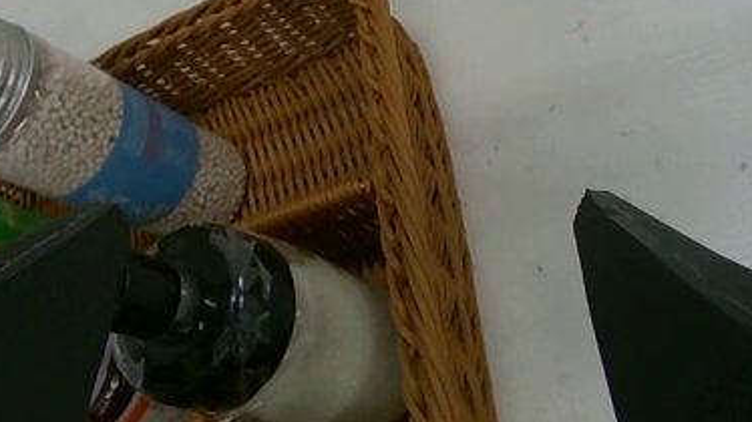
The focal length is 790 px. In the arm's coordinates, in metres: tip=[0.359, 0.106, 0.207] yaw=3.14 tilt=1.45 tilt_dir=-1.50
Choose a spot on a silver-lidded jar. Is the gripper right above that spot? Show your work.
Silver-lidded jar: pixel (3, 103)
Going straight down, the gripper lands at: (622, 396)
Gap right in the image ≈ -0.167 m
Gap up in the image ≈ 0.095 m
Image right, in the arm's axes = (cos(yaw), sin(yaw)) = (cos(3.14), sin(3.14)) = (-1.000, 0.002)
Image up, in the arm's axes = (-sin(yaw), cos(yaw)) = (-0.002, -1.000)
Move = gap right × image right + gap up × image up = -0.167 × (-1.000, 0.002) + 0.095 × (-0.002, -1.000) = (0.167, -0.095) m
Target = tip + move = (0.359, 0.106) + (0.167, -0.095) = (0.526, 0.011) m
Length of the move = √(0.167² + (-0.095)²) = 0.192 m
Lined up (within 0.02 m)? 0.192 ≥ 0.02, so no
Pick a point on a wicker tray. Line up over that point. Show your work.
Wicker tray: pixel (298, 65)
Going straight down, the gripper lands at: (622, 396)
Gap right in the image ≈ -0.133 m
Gap up in the image ≈ 0.180 m
Image right, in the arm's axes = (cos(yaw), sin(yaw)) = (cos(3.14), sin(3.14)) = (-1.000, 0.002)
Image up, in the arm's axes = (-sin(yaw), cos(yaw)) = (-0.002, -1.000)
Move = gap right × image right + gap up × image up = -0.133 × (-1.000, 0.002) + 0.180 × (-0.002, -1.000) = (0.133, -0.180) m
Target = tip + move = (0.359, 0.106) + (0.133, -0.180) = (0.492, -0.074) m
Length of the move = √(0.133² + (-0.180)²) = 0.224 m
Already lined up (within 0.02 m)? 0.224 ≥ 0.02, so no
